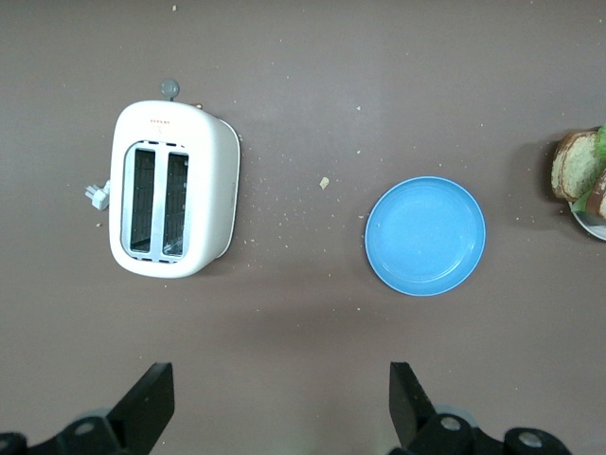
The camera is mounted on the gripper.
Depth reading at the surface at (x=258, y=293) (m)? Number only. 0.636
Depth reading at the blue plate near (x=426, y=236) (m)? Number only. 0.615
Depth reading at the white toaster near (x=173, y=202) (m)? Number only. 0.479
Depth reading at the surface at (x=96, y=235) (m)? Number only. 0.621
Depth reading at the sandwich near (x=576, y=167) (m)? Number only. 0.546
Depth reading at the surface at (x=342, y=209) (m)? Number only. 0.615
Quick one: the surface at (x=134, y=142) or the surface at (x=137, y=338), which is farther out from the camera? surface at (x=137, y=338)
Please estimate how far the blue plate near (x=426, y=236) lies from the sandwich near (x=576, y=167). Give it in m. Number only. 0.239
